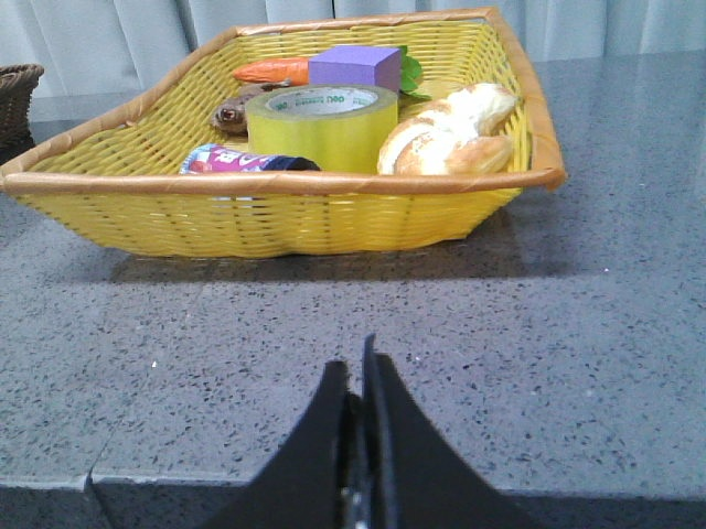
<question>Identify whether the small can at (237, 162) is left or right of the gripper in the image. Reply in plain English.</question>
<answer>Relative to the end effector, the small can at (237, 162) falls on the left.</answer>
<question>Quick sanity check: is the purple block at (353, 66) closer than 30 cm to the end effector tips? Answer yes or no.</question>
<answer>no</answer>
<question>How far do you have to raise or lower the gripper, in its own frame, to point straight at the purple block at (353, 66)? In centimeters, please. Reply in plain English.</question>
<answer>The TCP, moving up or down in the tool frame to center on the purple block at (353, 66), needs to go 5.7 cm up.</answer>
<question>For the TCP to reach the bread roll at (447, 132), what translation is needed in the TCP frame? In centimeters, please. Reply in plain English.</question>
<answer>My fingers reach the bread roll at (447, 132) once I move 5.0 cm to the right, 2.7 cm up and 21.0 cm forward.</answer>
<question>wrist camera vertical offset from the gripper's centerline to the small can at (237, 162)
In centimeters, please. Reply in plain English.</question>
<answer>From the hand camera's perspective, the small can at (237, 162) is offset from the gripper centerline by 1.0 cm up.</answer>
